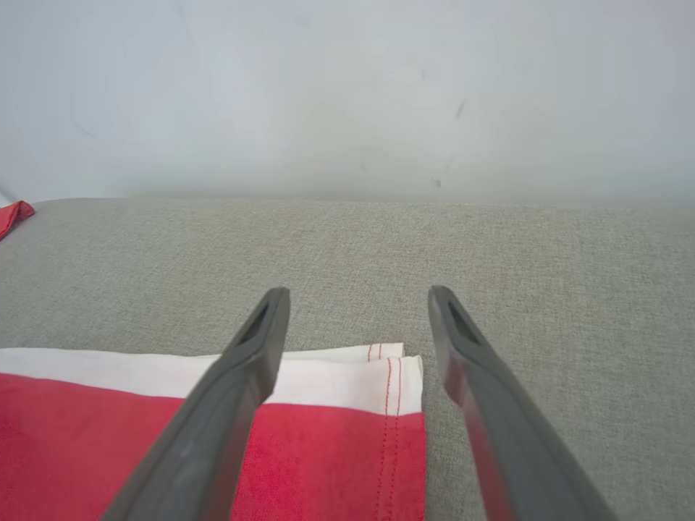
i need the depth for pixel [544, 336]
Reply in plain English.
I'd estimate 17.0 centimetres.
farther from camera: pixel [651, 84] than pixel [6, 141]?
no
So how far away from us is pixel [649, 220] in this picture? Reply in plain English.
It's 20.7 centimetres away.
closer one? pixel [685, 328] / pixel [591, 202]
Reply in plain English.
Pixel [685, 328] is the nearer one.
How far from the camera would you say pixel [573, 145] is? Reply in plain English.
Around 30.9 centimetres.
